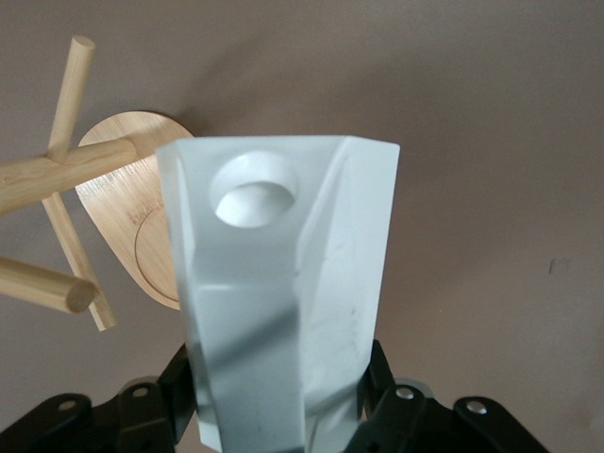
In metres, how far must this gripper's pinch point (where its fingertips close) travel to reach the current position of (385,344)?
0.319

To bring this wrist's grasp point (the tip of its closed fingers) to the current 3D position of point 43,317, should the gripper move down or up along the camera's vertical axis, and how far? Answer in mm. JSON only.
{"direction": "down", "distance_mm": 32}

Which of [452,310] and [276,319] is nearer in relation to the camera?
[276,319]

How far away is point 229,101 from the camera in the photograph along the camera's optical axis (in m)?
0.347

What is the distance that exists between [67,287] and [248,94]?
29.2 centimetres

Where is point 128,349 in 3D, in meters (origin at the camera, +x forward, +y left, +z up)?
(0.416, 0.202, -0.136)

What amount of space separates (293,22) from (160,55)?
0.124m

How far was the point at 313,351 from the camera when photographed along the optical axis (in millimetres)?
119

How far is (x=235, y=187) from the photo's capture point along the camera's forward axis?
0.353 ft

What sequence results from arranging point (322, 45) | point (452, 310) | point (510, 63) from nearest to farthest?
1. point (322, 45)
2. point (510, 63)
3. point (452, 310)

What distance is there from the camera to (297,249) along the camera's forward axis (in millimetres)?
101

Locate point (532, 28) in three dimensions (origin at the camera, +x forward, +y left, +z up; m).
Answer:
(0.357, -0.224, 0.199)

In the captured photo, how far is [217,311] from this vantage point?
0.099 metres

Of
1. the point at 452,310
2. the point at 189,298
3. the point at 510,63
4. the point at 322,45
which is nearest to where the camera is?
the point at 189,298

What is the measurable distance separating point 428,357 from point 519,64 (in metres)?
0.350

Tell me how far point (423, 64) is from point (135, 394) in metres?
0.365

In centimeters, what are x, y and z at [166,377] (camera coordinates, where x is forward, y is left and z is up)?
(12.2, 4.7, -5.0)

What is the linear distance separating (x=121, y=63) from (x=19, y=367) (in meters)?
0.351

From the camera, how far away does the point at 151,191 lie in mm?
354

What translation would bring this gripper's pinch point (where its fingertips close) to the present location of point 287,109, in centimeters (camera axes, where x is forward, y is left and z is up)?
(19.1, 0.7, 17.9)

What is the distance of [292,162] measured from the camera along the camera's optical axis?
0.109 metres

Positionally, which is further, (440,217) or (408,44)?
(440,217)

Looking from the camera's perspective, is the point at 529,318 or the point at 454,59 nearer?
the point at 454,59

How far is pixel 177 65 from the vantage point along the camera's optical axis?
1.090 feet

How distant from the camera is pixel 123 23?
317mm

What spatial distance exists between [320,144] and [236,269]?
45 mm

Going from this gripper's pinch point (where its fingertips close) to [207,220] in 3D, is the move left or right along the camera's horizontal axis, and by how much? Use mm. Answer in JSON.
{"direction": "left", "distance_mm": 17}
